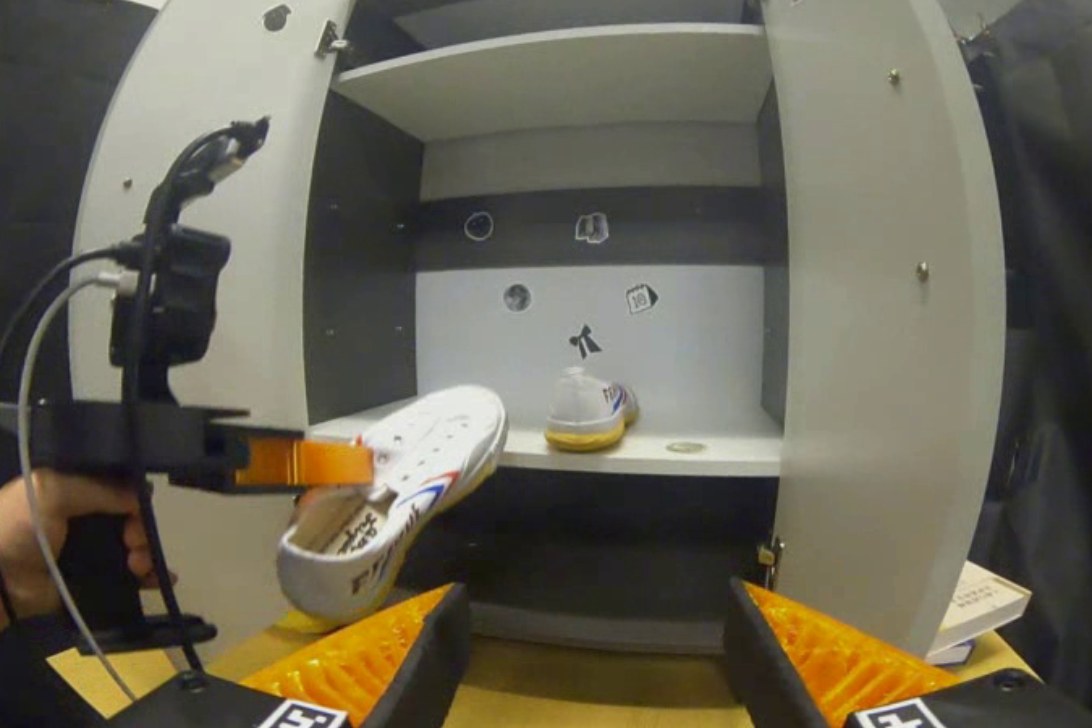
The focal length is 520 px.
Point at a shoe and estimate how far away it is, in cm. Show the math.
Position in the image: (594, 408)
Opposite edges: (552, 404), (633, 422)
Apparent size = sqrt((633 - 552)**2 + (422 - 404)**2) = 83 px
Real size ~ 7.5 cm
Depth = focal length * real size / apparent size = 520 * 7.5 / 83 = 47.0 cm
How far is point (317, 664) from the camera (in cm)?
8.7
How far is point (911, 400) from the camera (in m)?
0.183
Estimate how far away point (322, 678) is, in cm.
8.2
